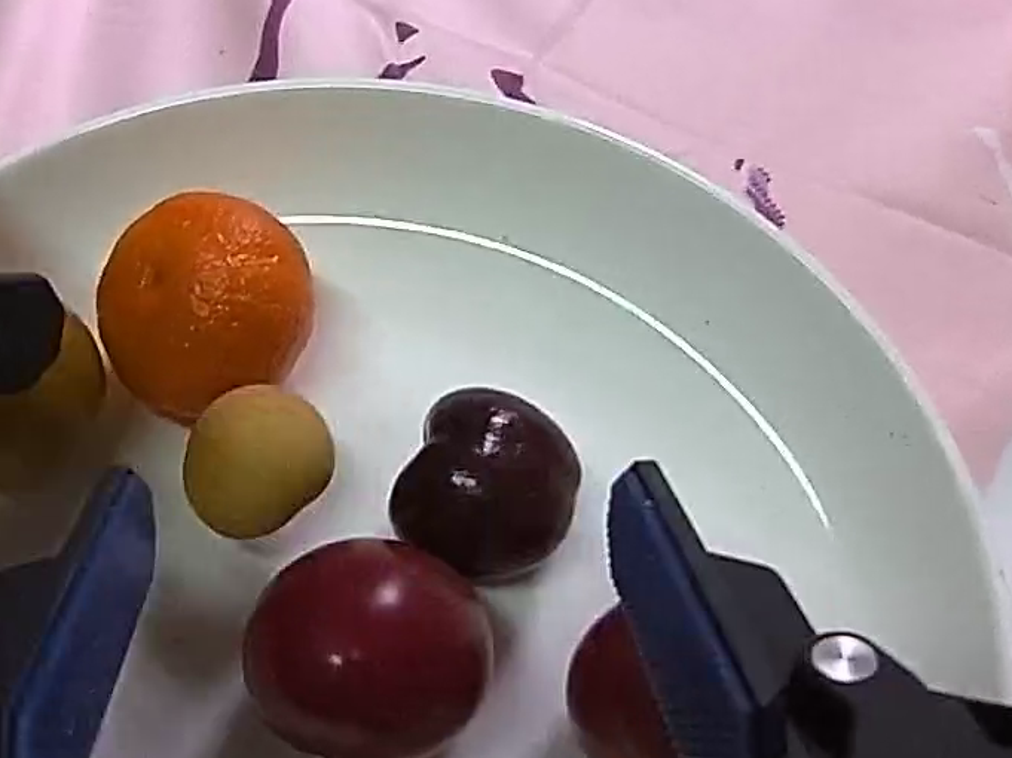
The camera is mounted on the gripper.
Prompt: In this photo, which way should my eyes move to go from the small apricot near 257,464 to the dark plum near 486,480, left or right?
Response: right

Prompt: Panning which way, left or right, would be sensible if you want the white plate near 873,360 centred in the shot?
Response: right

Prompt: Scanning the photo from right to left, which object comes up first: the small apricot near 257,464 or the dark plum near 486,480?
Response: the dark plum

